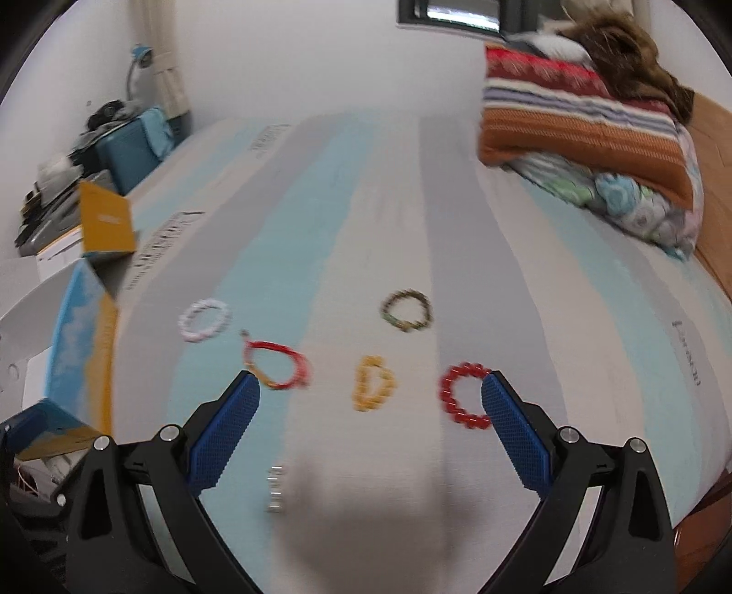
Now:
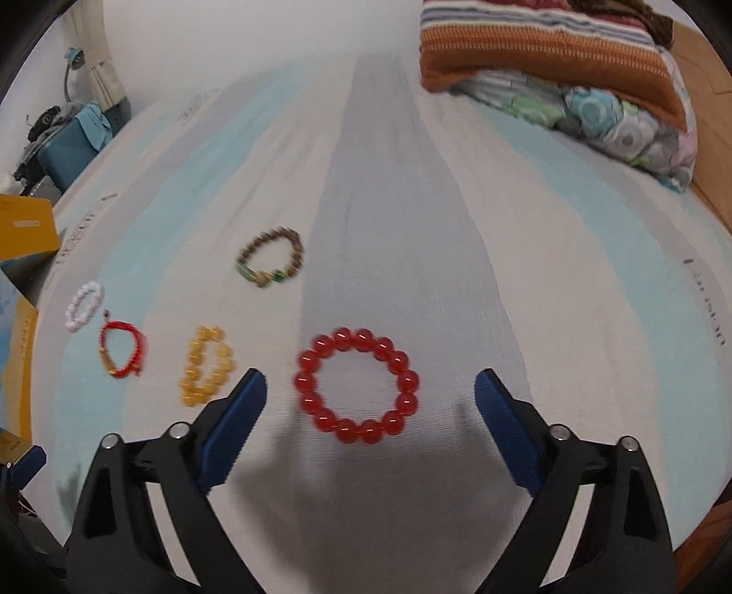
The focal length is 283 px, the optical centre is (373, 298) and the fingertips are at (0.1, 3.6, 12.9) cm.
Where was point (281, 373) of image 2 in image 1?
[430, 389]
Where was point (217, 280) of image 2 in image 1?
[365, 321]
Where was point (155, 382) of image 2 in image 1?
[326, 394]
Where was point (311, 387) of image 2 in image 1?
[452, 397]
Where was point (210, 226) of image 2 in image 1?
[342, 275]
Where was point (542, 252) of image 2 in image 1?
[571, 317]
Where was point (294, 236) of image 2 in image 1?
[422, 297]
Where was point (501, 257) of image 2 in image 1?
[548, 320]
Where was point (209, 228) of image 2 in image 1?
[342, 277]
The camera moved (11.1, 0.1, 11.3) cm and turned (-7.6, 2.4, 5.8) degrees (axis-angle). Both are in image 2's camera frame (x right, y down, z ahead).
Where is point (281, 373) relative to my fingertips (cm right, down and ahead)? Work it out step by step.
Match in image 1: (430, 389)
Lens distortion: too large to triangulate
Depth ≈ 16.7 cm
Right of the camera ≈ -5.8 cm
Down from the camera ≈ 4.7 cm
Offset = (right, down, depth) - fingertips = (-5.8, 4.7, 16.7) - (0.1, 3.6, 12.9) = (-5.9, 1.1, 3.8) cm
If I closed now, would that point be between the fingertips? no
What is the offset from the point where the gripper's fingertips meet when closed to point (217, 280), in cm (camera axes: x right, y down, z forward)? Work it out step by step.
Match in image 1: (365, 321)
Lens distortion: too large to triangulate
Depth ≈ 21.1 cm
Right of the camera ≈ -13.2 cm
Down from the camera ≈ -1.5 cm
Offset = (right, down, depth) - fingertips = (-13.2, -1.5, 21.1) - (0.1, 3.6, 12.9) = (-13.3, -5.1, 8.2) cm
If I closed now, would that point be between the fingertips? no
